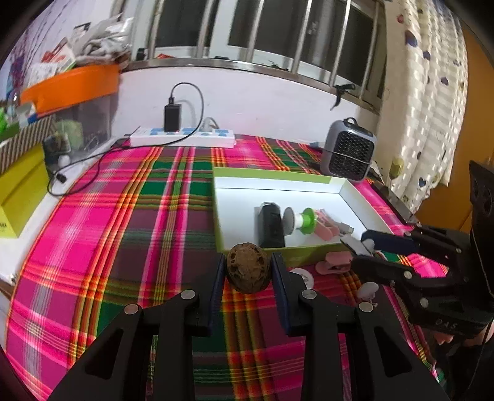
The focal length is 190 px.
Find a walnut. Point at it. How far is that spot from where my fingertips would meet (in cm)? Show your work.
Where the fingertips would meet: pixel (246, 258), depth ≈ 13.1 cm
Walnut: pixel (247, 263), depth ≈ 10.5 cm
Ahead = object depth − fingertip depth = 10.5 − 13.1 = -2.6 cm
Right of the fingertips ≈ 0.1 cm
Down from the fingertips ≈ -0.4 cm
Total distance = √(ahead² + right² + down²) = √((-2.6)² + 0.1² + (-0.4)²) = 2.6 cm
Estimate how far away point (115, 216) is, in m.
0.202
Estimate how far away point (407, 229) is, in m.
0.295
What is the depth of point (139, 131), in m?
0.390
